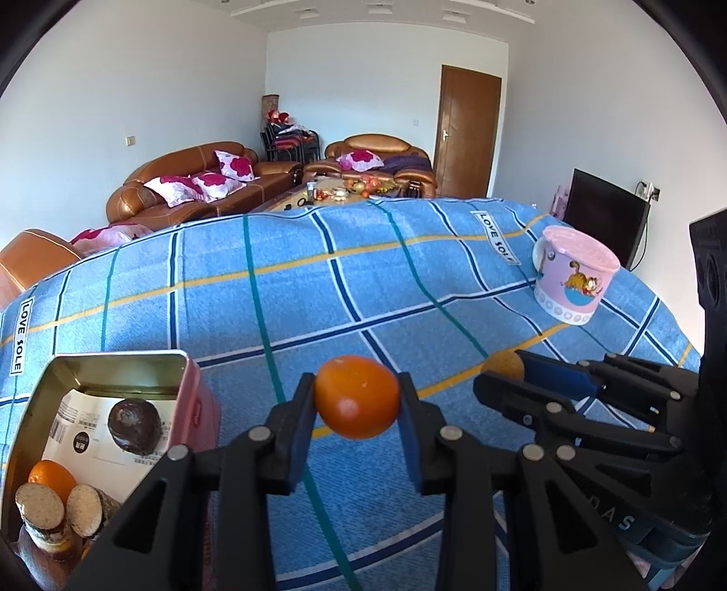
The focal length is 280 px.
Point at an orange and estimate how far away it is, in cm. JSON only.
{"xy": [357, 393], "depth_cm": 9.9}
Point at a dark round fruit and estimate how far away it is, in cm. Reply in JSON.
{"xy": [135, 423], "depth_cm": 11.6}
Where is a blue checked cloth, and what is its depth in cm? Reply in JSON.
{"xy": [405, 284], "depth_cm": 27.2}
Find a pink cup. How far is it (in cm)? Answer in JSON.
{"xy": [574, 267], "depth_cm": 21.4}
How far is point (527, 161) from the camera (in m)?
2.535
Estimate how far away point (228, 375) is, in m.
0.182
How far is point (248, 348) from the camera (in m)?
0.203
